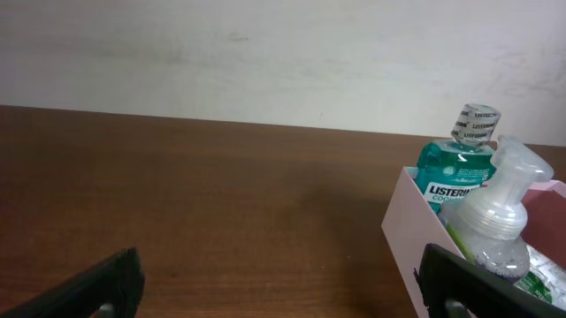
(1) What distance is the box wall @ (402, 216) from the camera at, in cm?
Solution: 32.1 centimeters
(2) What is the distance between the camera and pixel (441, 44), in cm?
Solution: 56.3 centimeters
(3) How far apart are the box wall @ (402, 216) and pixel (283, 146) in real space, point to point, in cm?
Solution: 27.8 centimeters
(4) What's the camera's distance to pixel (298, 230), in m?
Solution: 0.353 meters
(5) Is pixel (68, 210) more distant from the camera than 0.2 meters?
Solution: yes
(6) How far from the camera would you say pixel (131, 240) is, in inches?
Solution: 12.2 inches
